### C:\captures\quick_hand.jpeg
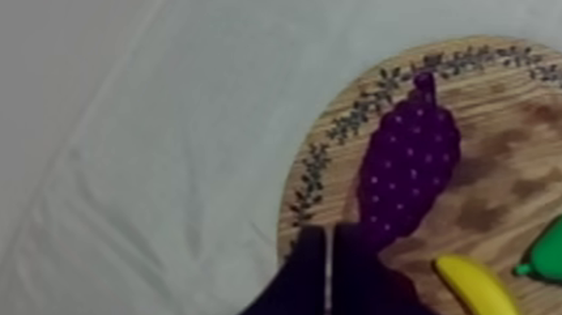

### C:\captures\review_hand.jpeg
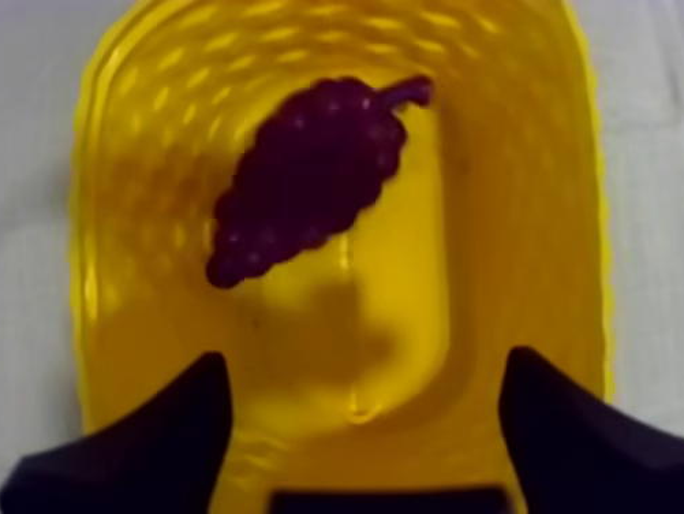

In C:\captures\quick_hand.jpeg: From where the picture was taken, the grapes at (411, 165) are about 14 inches away.
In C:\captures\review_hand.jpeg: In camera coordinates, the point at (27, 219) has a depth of 12 inches.
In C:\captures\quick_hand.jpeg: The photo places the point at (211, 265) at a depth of 17 inches.
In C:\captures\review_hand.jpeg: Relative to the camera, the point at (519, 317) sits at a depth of 9 inches.
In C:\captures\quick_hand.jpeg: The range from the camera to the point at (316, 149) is 17 inches.
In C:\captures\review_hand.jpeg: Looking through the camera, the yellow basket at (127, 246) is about 8 inches away.
